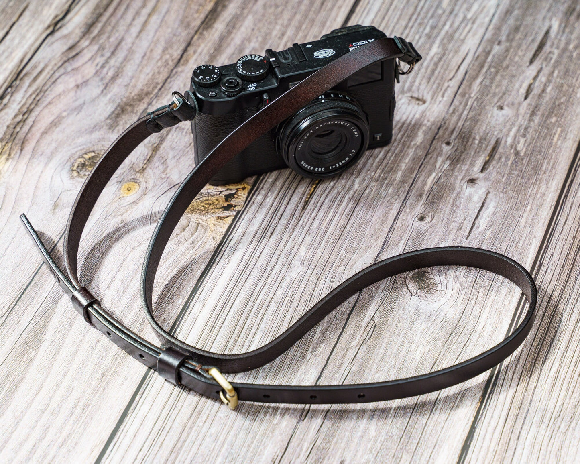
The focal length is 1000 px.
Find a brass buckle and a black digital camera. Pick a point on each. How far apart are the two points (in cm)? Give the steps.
Brass buckle: at (226, 387), depth ≈ 47.3 cm
Black digital camera: at (314, 123), depth ≈ 53.2 cm
Offset across the image ≈ 13.9 cm
Depth offset = 53.2 - 47.3 = 5.9 cm
Straight-line distance = √(offset across the image² + depth offset²) = √(13.9² + 5.9²) = 15.1 cm
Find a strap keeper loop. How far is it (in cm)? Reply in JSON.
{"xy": [170, 364], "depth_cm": 48.2}
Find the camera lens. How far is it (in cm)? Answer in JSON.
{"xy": [324, 136], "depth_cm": 55.4}
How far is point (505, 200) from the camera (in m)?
0.56
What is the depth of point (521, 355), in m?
0.51
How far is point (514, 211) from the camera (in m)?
0.56
